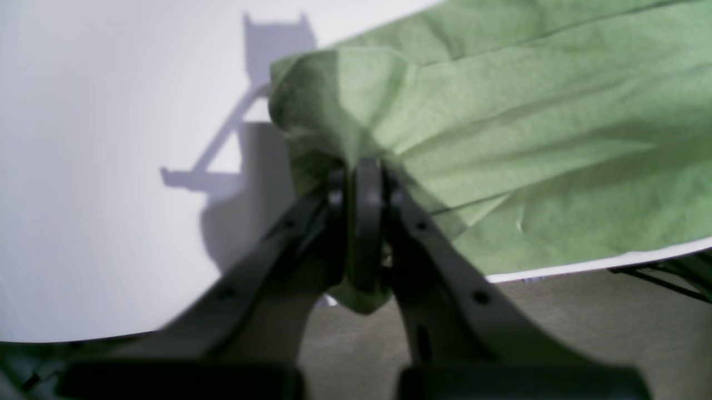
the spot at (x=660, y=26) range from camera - 159 millimeters
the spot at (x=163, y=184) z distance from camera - 220 millimeters
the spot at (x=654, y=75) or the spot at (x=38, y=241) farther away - the spot at (x=38, y=241)
